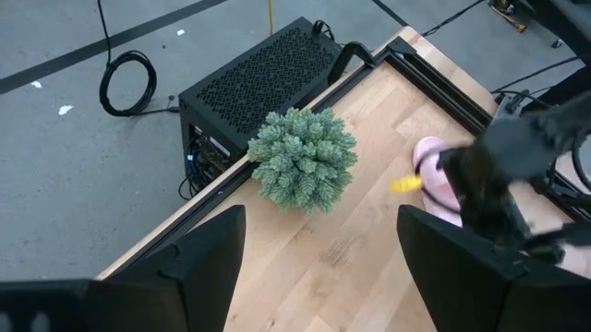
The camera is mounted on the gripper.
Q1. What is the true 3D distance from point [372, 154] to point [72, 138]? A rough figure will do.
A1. about 1.3 meters

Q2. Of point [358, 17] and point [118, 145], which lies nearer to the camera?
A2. point [118, 145]

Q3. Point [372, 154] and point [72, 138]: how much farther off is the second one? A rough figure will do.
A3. about 0.7 meters

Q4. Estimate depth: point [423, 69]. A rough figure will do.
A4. about 0.7 meters

